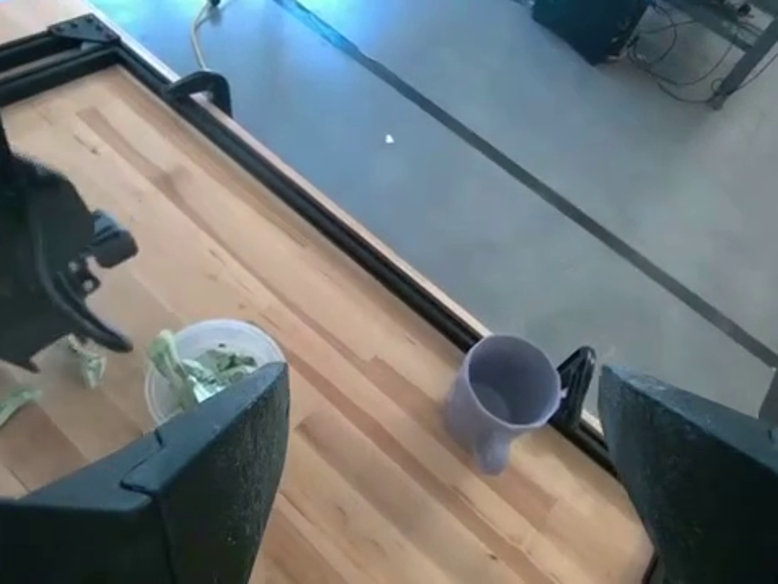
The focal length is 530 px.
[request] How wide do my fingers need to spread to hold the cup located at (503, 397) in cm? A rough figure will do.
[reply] 8 centimeters.
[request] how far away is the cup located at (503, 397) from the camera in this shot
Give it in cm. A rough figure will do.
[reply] 51 centimeters.
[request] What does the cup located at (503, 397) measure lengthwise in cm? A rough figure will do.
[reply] 12 centimeters.
